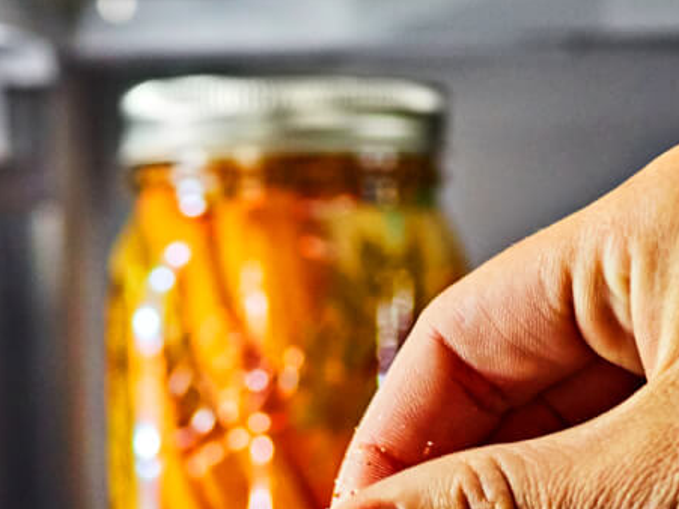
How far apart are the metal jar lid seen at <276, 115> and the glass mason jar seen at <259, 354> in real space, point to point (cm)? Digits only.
5.5
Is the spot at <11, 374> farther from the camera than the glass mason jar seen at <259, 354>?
Yes
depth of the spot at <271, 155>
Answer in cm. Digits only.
69.4
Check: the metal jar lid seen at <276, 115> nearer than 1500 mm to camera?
Yes
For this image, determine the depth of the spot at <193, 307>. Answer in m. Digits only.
0.709
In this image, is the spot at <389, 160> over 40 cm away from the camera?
Yes
